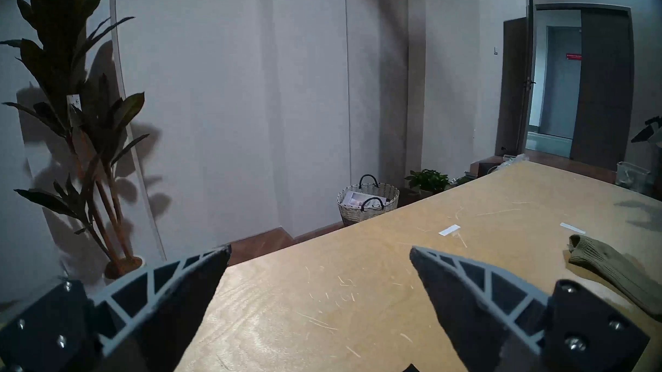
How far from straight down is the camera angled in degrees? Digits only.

68

